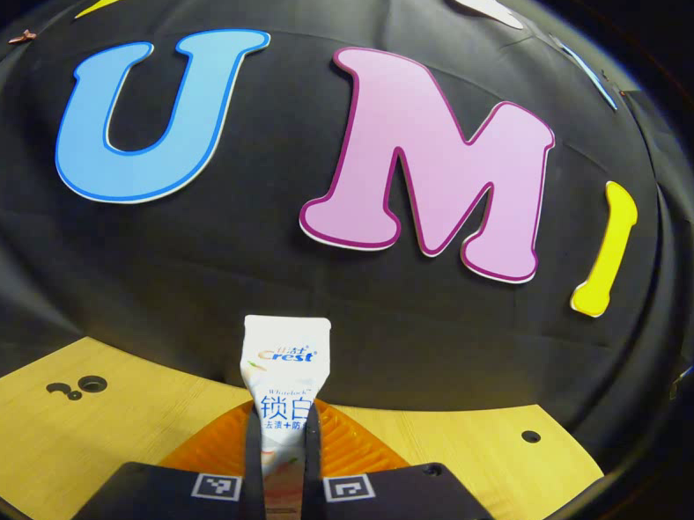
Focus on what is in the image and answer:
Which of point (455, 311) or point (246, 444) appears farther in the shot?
point (455, 311)

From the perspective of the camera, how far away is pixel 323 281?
13.79 inches

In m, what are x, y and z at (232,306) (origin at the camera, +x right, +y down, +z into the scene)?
(-0.154, 0.072, 0.355)

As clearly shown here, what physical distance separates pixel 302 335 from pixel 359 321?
9.48 inches

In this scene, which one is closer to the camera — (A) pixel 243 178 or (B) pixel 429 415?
(A) pixel 243 178

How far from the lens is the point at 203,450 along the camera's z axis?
0.072 m

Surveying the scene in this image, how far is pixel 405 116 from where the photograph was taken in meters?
0.299

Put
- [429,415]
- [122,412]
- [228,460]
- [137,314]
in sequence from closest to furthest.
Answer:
1. [228,460]
2. [122,412]
3. [137,314]
4. [429,415]

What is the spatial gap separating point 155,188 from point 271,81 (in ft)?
0.690

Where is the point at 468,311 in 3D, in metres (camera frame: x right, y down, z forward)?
(0.182, 0.079, 0.381)

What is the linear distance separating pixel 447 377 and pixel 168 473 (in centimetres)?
46.4

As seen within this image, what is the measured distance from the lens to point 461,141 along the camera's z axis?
0.311 m

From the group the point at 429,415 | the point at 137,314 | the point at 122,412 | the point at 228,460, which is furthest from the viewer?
the point at 429,415

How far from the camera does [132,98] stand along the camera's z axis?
24.2 centimetres

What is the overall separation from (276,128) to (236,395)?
46.1 centimetres

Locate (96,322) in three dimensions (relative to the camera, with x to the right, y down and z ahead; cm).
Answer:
(-44.9, 12.4, 35.0)

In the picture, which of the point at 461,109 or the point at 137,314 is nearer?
the point at 461,109

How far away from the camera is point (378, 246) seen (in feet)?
1.099

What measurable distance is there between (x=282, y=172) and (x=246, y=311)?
21.4 cm

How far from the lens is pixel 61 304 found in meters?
0.323

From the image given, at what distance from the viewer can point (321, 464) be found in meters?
0.074

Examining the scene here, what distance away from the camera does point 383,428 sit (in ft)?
1.326

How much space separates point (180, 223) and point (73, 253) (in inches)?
9.11
